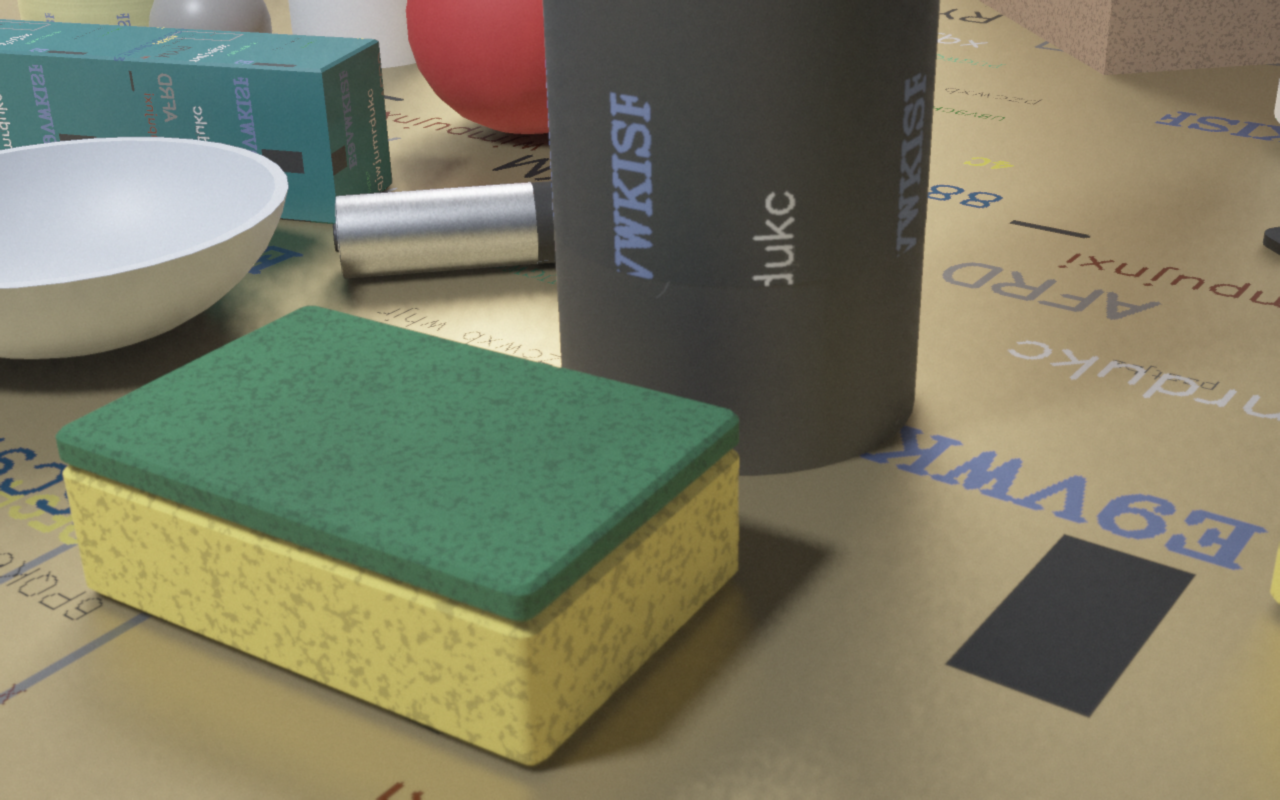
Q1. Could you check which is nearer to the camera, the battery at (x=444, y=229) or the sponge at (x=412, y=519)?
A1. sponge

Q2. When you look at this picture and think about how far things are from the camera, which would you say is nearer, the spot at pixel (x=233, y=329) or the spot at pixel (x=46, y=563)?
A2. spot at pixel (x=46, y=563)

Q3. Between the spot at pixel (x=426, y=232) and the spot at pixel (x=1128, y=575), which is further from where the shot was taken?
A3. spot at pixel (x=426, y=232)

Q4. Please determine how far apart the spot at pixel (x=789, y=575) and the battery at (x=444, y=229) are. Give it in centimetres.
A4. 15.9

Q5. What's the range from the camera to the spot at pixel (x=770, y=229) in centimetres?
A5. 28.5

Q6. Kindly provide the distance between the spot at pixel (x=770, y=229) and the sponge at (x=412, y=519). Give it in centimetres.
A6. 9.1

